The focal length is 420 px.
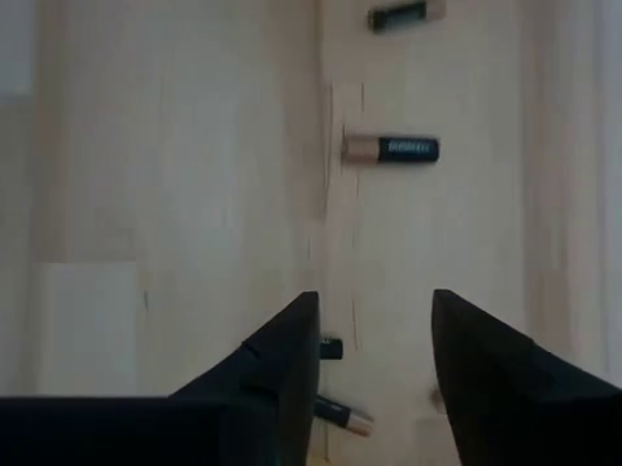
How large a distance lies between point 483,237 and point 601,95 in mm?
114

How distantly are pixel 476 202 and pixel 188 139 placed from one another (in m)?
0.153

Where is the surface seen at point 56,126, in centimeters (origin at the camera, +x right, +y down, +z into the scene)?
(-12.0, -5.1, 20.3)

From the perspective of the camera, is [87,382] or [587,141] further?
[587,141]

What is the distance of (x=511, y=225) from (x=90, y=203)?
216 mm

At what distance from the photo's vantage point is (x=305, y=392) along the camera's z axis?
8.2 cm

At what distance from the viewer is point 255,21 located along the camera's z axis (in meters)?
0.218

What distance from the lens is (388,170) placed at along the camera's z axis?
0.725ft

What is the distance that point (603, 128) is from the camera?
23.8cm

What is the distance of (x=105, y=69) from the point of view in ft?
0.680

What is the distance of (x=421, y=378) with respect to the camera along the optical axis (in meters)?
0.216

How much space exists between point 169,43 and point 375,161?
118 millimetres

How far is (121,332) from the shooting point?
0.659ft

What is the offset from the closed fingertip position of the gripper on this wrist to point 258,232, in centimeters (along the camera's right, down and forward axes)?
(-4.0, -2.0, 10.2)

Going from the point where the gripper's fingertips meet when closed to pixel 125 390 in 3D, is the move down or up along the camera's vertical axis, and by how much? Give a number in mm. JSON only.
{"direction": "down", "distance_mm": 54}

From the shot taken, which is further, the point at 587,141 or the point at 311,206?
the point at 587,141

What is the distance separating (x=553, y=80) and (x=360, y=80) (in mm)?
114

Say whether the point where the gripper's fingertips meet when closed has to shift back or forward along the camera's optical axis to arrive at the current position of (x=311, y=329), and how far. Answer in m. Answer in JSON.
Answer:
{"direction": "back", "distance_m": 0.023}

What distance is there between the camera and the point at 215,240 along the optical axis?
0.208 m

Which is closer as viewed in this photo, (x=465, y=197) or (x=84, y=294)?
(x=84, y=294)

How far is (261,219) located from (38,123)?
11.3cm

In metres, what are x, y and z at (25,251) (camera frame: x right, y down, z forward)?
(-0.132, 0.009, 0.198)

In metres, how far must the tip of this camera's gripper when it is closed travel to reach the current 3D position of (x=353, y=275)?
0.107

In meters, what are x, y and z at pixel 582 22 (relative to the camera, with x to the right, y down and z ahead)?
(0.159, -0.124, 0.241)

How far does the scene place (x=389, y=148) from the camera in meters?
0.208
